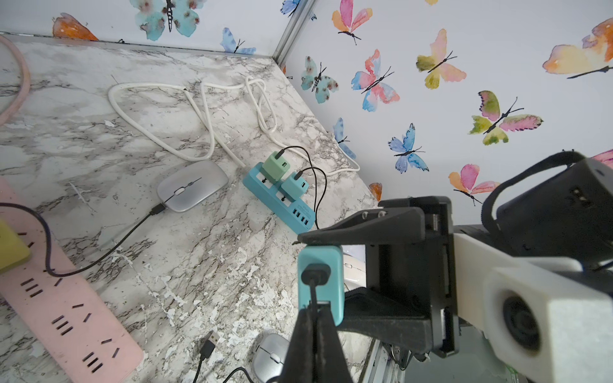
Can u tell how long the silver wireless mouse at (188,186) is
Measure in centimetres. Return JSON.
=> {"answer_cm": 10.3}
Nearer to camera: the silver wireless mouse at (188,186), or the teal power strip at (294,213)? Return JSON.
=> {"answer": "silver wireless mouse"}
open gripper how much for the silver wireless mouse at (188,186) in centimetres? Return JSON.
=> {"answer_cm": 5.8}
What's the range from the camera to the small teal plastic charger block at (294,188) in centimetres? Return JSON.
=> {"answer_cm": 40.3}
What is the direct line distance between the small teal plastic charger block at (294,188) and the silver wireless mouse at (188,186) in centimetres? Return JSON.
=> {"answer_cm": 17.5}
